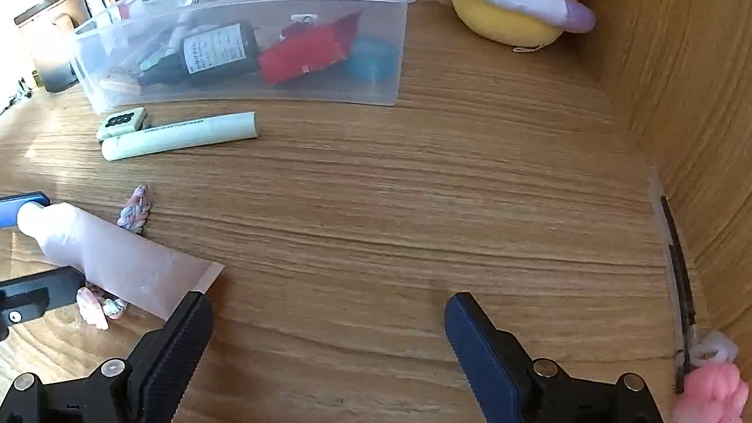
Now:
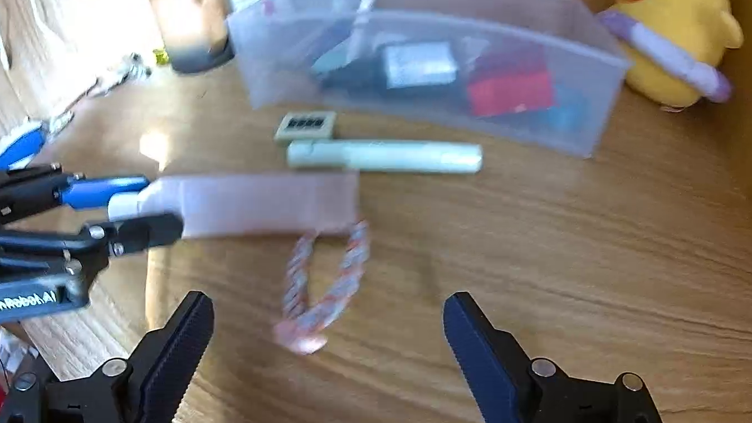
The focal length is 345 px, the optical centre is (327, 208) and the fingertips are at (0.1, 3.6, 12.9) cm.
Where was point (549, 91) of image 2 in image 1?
[333, 46]
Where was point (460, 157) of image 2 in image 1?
[237, 125]
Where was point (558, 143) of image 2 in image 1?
[358, 95]
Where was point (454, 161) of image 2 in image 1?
[231, 129]
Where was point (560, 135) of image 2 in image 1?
[356, 87]
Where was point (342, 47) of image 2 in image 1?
[166, 45]
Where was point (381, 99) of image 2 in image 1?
[194, 86]
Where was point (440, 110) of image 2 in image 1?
[246, 86]
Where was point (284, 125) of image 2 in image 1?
[103, 125]
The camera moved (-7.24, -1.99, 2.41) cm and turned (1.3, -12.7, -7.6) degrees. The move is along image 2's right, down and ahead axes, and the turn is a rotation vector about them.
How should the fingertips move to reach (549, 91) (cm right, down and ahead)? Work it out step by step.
Match in image 1: (333, 46)
Lens distortion: too large to triangulate
Depth by eye ≈ 15.7 cm
Right of the camera ≈ 12.5 cm
Down from the camera ≈ -6.6 cm
Offset = (right, down, depth) − fingertips = (12.5, -6.6, 15.7) − (0.1, 3.6, 12.9) = (12.4, -10.2, 2.8) cm
Between the fingers? no
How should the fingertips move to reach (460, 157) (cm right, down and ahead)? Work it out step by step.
Match in image 1: (237, 125)
Lens distortion: too large to triangulate
Depth by eye ≈ 17.1 cm
Right of the camera ≈ 7.0 cm
Down from the camera ≈ -2.7 cm
Offset = (right, down, depth) − fingertips = (7.0, -2.7, 17.1) − (0.1, 3.6, 12.9) = (6.9, -6.3, 4.2) cm
Between the fingers? no
